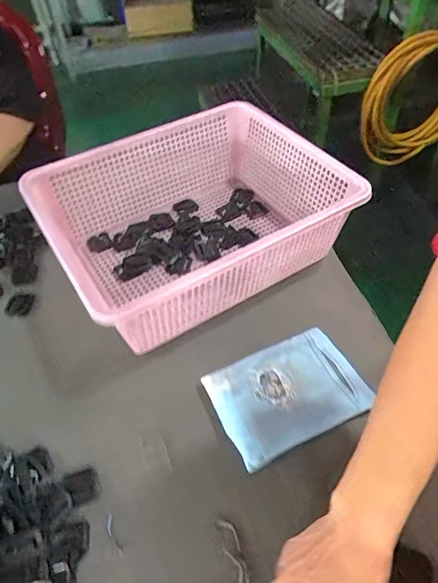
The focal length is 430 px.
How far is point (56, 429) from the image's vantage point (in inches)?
18.86

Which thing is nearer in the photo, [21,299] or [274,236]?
[274,236]

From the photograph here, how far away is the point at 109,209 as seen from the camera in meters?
0.676

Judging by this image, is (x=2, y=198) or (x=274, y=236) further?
(x=2, y=198)

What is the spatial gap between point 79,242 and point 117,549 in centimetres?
43.0

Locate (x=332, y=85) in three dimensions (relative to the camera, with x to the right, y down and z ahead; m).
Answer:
(0.359, -0.649, 1.351)

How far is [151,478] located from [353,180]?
44.0 centimetres

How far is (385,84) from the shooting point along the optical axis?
135.5cm

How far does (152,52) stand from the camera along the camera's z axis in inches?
91.98

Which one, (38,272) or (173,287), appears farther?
(38,272)

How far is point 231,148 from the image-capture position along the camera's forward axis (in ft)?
2.435

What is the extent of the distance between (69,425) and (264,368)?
23.1 cm

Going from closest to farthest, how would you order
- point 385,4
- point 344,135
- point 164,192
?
point 164,192, point 344,135, point 385,4

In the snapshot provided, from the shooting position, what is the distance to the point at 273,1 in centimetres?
214.3

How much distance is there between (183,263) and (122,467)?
299 millimetres

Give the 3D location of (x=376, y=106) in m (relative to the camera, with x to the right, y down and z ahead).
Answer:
(0.506, -0.597, 1.383)

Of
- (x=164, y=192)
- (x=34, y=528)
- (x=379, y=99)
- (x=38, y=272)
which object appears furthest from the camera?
(x=379, y=99)

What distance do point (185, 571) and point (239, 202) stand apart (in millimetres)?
532

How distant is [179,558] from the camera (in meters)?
0.404

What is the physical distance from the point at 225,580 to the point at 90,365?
29.2cm

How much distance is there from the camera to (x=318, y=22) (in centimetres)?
199.3

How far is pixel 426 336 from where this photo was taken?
292 mm

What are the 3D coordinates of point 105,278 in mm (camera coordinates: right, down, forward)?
(-163, -19, 618)
